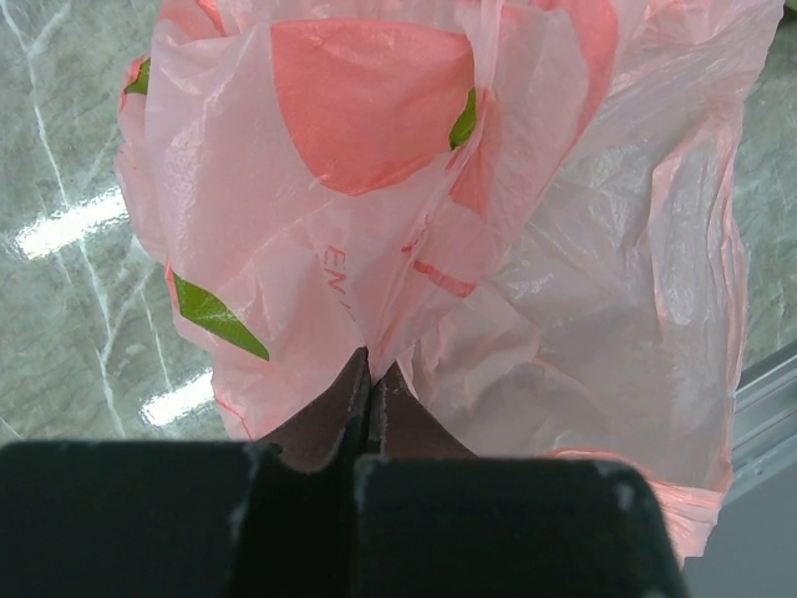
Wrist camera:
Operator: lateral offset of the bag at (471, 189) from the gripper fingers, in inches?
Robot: right: 1.1in
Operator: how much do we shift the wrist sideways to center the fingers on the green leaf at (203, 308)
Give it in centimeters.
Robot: left: 6.5cm
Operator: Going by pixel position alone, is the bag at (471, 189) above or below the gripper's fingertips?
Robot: above
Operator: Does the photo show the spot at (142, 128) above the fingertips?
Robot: yes
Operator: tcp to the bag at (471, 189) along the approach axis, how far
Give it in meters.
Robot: 0.040m
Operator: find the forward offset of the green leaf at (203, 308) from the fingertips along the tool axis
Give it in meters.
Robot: 0.029m
